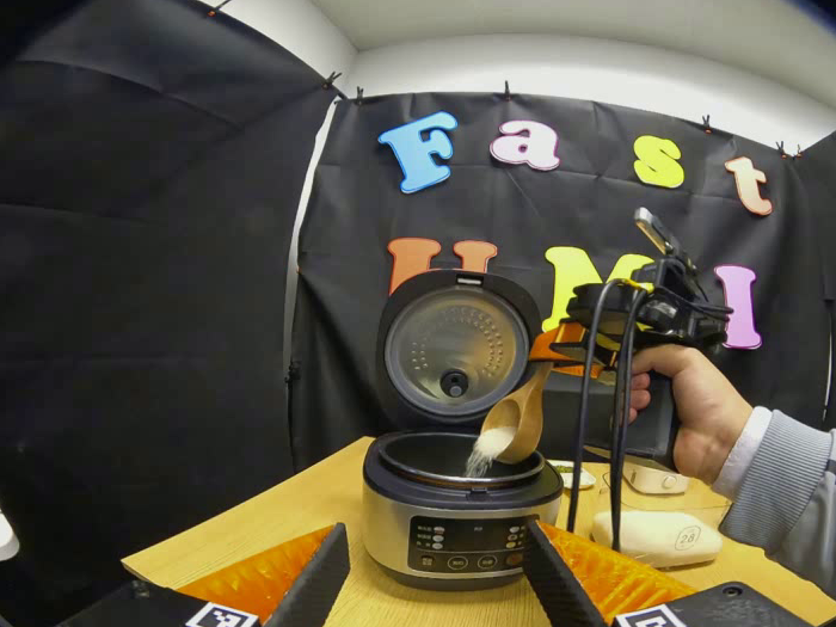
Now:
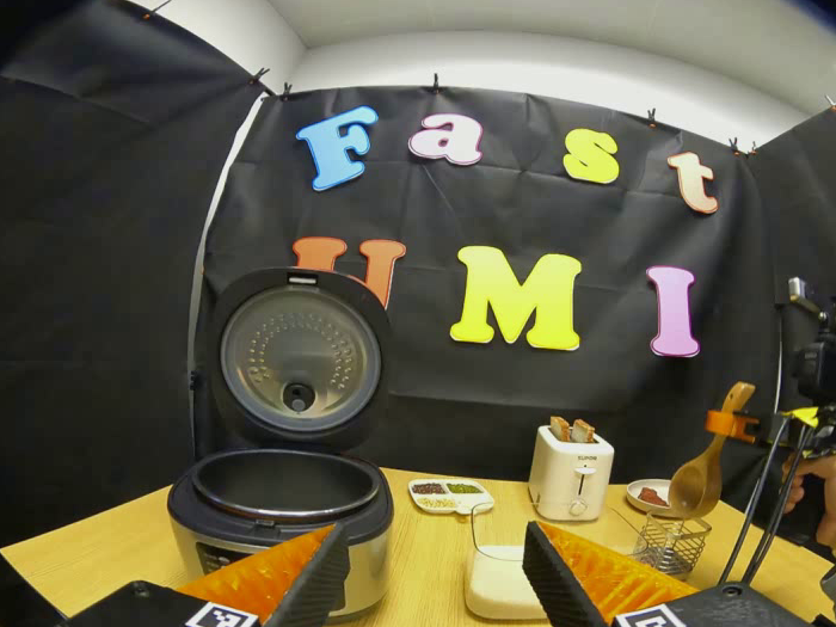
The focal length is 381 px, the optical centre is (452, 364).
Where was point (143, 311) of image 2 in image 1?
[240, 308]
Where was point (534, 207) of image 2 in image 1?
[611, 210]
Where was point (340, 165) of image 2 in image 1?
[426, 169]
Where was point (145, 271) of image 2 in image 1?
[240, 269]
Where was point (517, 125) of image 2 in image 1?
[589, 132]
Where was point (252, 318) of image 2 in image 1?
[418, 314]
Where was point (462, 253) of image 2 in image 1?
[549, 253]
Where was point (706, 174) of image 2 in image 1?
[759, 178]
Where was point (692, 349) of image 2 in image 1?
[755, 341]
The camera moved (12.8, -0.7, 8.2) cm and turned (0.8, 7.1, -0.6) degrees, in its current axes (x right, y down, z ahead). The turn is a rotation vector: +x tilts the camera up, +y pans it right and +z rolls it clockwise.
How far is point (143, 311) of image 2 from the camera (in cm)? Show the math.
In image 1: (240, 308)
Lens distortion: too large to triangulate
Depth by eye ≈ 72.4 cm
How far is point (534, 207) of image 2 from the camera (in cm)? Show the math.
In image 1: (611, 210)
Lens distortion: too large to triangulate
Depth by eye ≈ 93.7 cm
